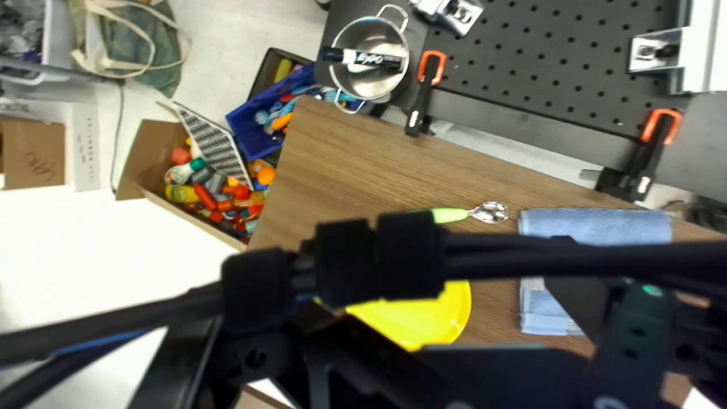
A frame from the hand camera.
Prompt: Camera-wise, the spot at x=603, y=88 or the spot at x=71, y=23, which is closer?
Response: the spot at x=603, y=88

Prompt: Camera-wise, the spot at x=626, y=80 or the spot at x=107, y=247, which is closer?
Response: the spot at x=626, y=80

Prompt: Camera-wise, the spot at x=285, y=33 or the spot at x=522, y=334, which is closer?
Response: the spot at x=522, y=334

